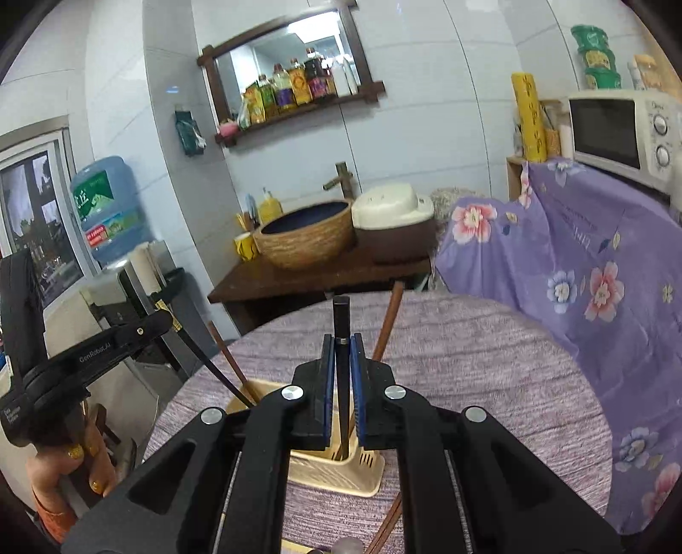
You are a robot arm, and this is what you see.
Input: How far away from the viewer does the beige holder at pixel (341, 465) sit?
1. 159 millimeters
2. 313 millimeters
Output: 1
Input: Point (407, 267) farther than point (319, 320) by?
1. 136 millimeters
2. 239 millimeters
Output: 1
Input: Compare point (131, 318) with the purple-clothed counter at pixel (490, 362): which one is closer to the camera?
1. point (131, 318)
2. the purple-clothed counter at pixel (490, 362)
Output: 2
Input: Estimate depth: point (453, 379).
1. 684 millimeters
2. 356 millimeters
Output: 2
